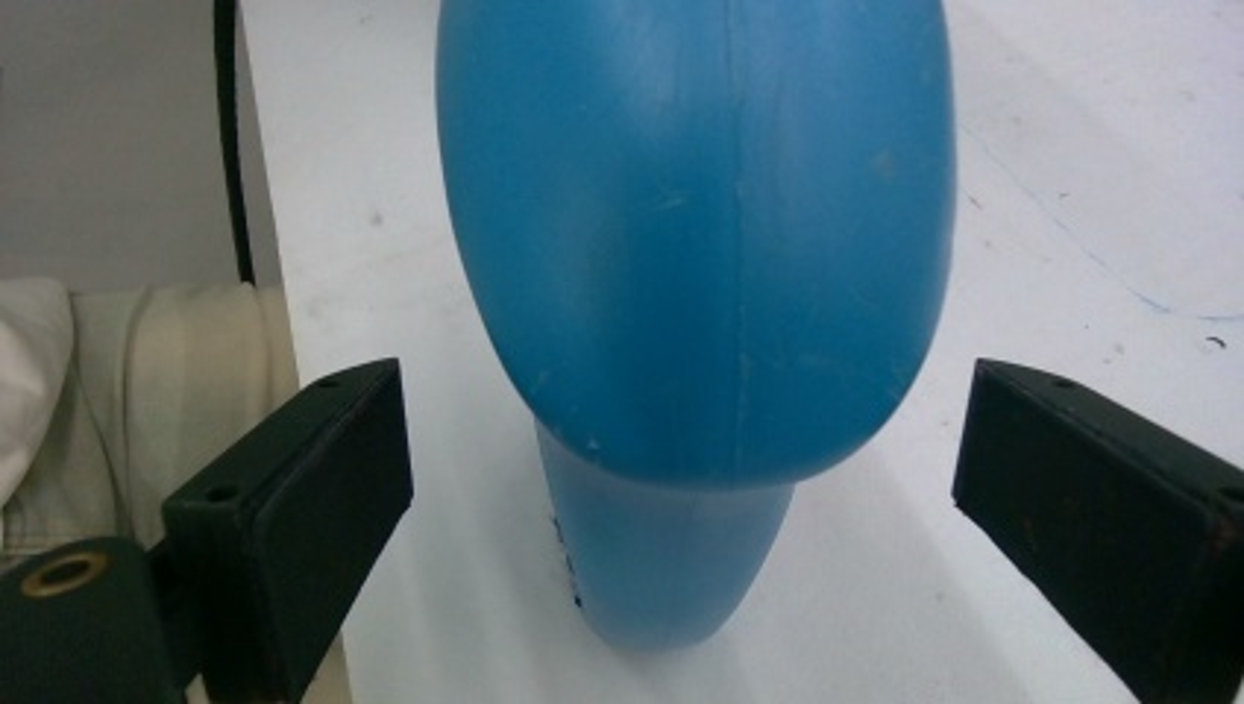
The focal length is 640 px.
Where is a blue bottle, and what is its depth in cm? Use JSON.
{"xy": [696, 247], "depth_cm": 4.9}
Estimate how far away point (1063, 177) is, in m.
0.28
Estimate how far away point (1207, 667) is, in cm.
6.3
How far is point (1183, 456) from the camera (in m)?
0.07
